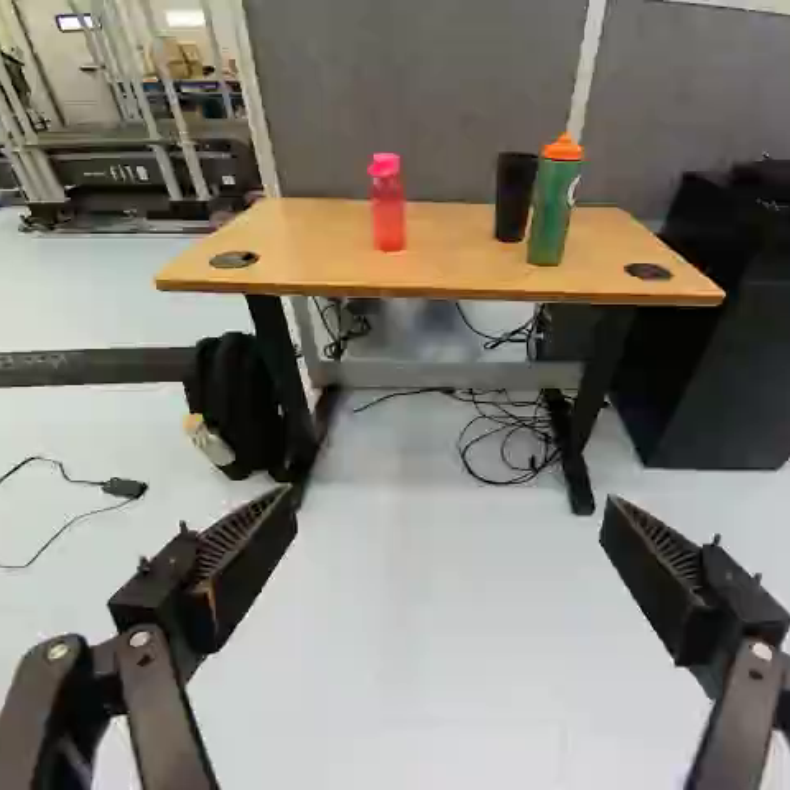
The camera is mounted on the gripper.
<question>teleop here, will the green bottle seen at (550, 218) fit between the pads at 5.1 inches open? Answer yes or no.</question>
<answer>Yes.</answer>
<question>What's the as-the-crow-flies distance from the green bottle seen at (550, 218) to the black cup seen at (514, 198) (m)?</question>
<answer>I get 0.14 metres.</answer>
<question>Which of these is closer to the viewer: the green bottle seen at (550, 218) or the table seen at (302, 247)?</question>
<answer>Should be the green bottle.</answer>
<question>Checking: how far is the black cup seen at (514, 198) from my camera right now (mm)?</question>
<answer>Estimated at 828 millimetres.</answer>
